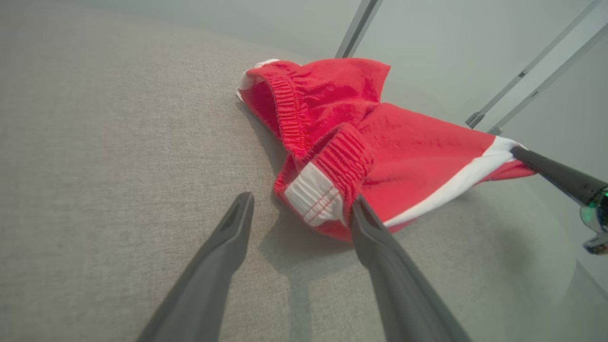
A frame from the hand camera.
(1) How much extra distance from the camera does the surface at 124,111 have compared with the surface at 179,324?
Solution: 4.0 inches
(2) In this image, which is closer: the surface at 127,47 or the surface at 557,57?
Solution: the surface at 127,47
(3) Is the surface at 164,38 more remote from the camera than the surface at 145,271?
Solution: yes
(4) distance camera the surface at 252,262
Solution: 5.2 inches
(5) If you measured straight from the surface at 124,111 to the surface at 252,262 with a ruler, what would you get?
Solution: 5.3 inches
(6) Quick check: how far is the surface at 179,324 from the surface at 557,57?
Solution: 64.7 inches
